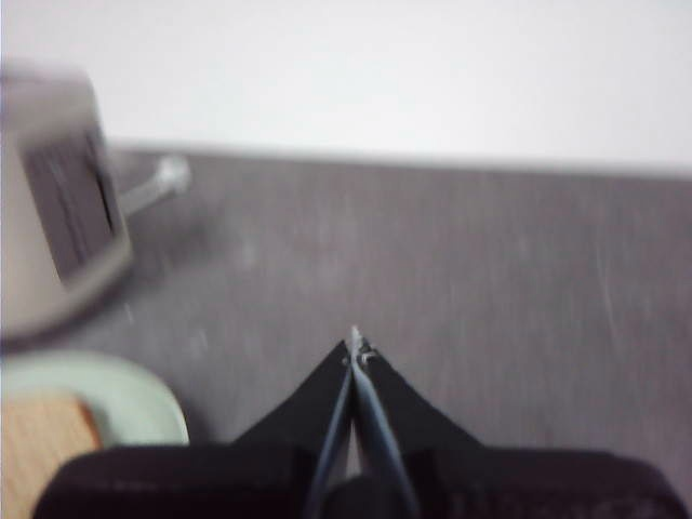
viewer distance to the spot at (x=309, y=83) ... 28.5 inches.
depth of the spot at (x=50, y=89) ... 12.8 inches.
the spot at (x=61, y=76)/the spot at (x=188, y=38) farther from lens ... The spot at (x=188, y=38).
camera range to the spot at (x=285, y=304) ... 16.2 inches.
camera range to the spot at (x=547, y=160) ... 28.2 inches.
